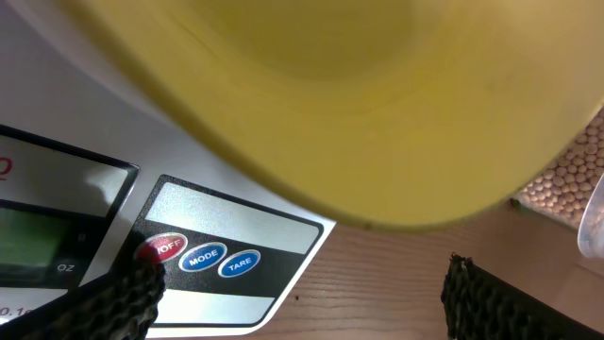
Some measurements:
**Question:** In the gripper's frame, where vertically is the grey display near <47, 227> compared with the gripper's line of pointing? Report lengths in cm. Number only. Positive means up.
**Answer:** 2.7

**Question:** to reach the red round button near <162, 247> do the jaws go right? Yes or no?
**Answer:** No

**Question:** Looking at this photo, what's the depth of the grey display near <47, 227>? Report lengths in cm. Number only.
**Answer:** 7.5

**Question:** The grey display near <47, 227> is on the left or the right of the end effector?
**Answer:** left

